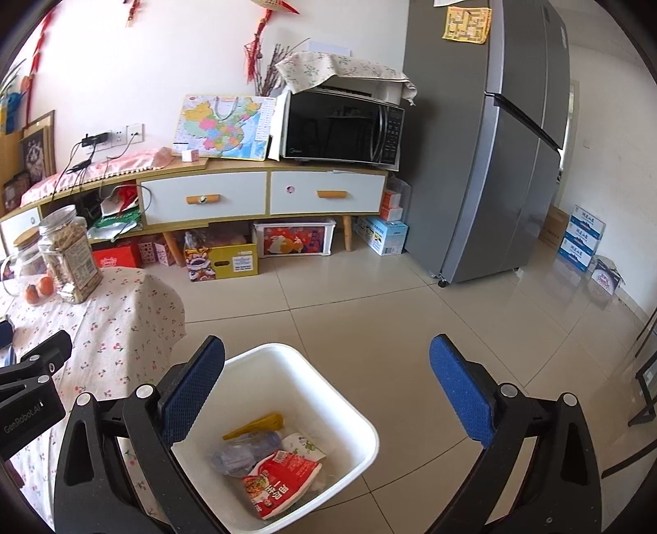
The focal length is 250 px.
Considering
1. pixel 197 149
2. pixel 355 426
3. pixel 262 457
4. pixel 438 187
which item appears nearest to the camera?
pixel 355 426

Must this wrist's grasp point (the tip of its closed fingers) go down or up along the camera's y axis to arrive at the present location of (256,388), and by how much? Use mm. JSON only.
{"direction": "down", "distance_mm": 161}

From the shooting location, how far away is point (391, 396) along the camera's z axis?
1.911 feet

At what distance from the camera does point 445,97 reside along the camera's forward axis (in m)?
0.798

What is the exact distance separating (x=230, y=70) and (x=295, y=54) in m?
0.376

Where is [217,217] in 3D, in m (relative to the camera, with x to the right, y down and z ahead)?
(-0.410, -0.188, 0.863)

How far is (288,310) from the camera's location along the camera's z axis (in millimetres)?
821

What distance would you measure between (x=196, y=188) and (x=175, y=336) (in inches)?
20.67

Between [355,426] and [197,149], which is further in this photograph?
[197,149]

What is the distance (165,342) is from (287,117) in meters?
0.744

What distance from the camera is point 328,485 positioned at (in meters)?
0.344

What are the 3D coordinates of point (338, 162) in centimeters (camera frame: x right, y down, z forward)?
(4.1, -41.7, 94.7)

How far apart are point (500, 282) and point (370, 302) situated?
2.587 feet

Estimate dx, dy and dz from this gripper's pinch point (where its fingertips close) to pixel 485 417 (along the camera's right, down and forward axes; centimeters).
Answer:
(4.7, 0.9, -7.2)

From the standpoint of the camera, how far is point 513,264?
1174 mm

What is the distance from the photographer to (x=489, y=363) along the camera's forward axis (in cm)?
67.8

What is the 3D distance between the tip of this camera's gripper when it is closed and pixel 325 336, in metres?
0.636

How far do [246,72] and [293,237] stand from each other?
775mm

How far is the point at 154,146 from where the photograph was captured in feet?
2.711

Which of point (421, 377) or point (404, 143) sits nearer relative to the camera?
point (421, 377)

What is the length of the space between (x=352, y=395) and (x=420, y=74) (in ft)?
4.376

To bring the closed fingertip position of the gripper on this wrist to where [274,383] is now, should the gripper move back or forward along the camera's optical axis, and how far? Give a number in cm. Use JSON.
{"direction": "forward", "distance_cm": 25.4}

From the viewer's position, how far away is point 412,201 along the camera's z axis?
112.8 centimetres

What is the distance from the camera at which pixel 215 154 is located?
88.5 cm

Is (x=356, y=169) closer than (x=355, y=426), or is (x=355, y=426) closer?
(x=355, y=426)

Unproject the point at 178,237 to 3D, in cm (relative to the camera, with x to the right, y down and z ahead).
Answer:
(-60.4, -12.3, 88.4)

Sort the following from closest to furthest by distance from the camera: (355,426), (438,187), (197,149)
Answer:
(355,426) → (197,149) → (438,187)
